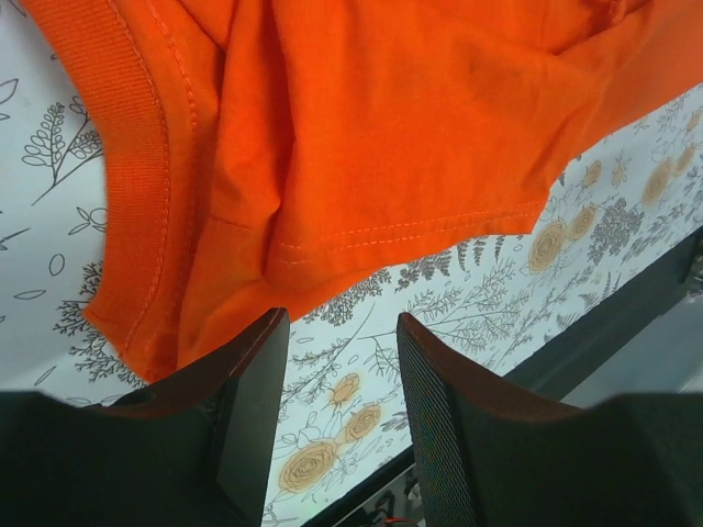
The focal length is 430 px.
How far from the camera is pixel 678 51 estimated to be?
265 mm

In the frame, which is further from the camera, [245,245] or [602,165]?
[602,165]

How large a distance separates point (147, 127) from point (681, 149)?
0.42 m

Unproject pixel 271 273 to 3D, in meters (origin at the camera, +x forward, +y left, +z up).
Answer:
(0.150, 0.025, -0.002)

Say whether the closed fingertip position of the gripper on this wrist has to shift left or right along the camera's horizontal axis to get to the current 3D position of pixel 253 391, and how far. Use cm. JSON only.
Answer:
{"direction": "left", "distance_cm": 1.9}

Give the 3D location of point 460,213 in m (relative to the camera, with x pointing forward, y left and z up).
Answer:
(0.193, -0.053, 0.024)

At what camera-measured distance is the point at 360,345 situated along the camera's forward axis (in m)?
0.23

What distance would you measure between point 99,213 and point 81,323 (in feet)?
0.13

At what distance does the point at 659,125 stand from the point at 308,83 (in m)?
0.32

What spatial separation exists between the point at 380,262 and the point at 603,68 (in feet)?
0.48

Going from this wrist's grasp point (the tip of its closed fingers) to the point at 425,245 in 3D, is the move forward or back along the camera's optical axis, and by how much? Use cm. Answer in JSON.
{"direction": "forward", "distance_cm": 3.9}

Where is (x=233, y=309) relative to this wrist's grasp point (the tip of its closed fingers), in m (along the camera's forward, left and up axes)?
(0.005, 0.038, 0.003)

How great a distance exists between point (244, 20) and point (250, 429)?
0.11 metres

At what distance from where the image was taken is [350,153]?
0.504 feet

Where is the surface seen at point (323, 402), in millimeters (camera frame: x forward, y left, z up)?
(237, 11, -74)

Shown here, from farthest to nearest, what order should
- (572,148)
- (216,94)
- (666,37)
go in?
(666,37)
(572,148)
(216,94)

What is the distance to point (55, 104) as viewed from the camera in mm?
115

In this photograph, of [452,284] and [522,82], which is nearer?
[522,82]

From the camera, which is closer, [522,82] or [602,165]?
[522,82]

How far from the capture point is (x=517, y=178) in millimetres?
205

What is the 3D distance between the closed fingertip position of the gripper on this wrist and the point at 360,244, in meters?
0.03

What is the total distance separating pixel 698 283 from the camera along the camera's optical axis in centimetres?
55.8

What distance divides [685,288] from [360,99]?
610 millimetres

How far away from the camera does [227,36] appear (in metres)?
0.12

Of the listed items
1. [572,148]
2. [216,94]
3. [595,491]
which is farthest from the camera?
[572,148]

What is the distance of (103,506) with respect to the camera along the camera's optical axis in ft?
0.14

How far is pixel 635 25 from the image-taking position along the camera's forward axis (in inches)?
8.36
